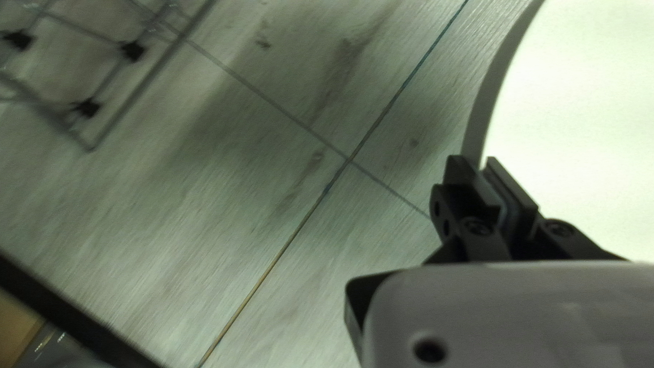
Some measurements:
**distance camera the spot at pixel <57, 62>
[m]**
About 0.391 m.

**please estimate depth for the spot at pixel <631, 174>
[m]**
About 0.179 m.

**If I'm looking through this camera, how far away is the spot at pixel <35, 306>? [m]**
About 0.424 m.

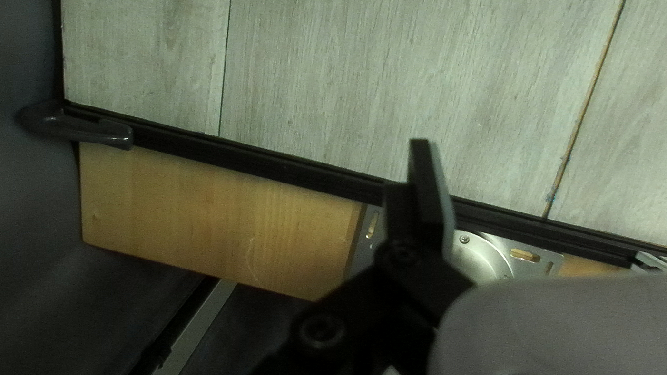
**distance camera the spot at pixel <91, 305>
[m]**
About 0.597 m.

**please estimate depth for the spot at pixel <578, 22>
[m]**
About 0.379 m.

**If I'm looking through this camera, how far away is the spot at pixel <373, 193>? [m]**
About 0.468 m.

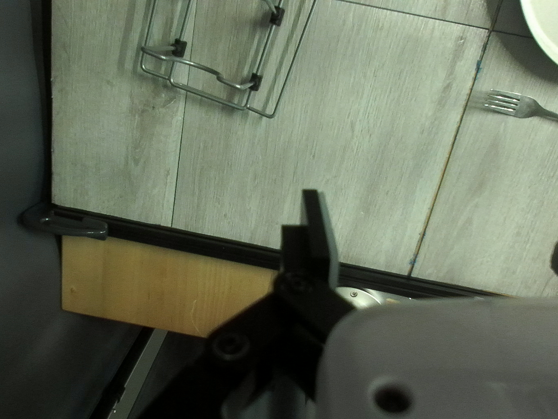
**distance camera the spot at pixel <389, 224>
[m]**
About 0.513 m.

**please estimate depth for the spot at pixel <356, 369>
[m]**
About 0.070 m.

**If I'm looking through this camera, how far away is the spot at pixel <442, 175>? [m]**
About 0.489 m.

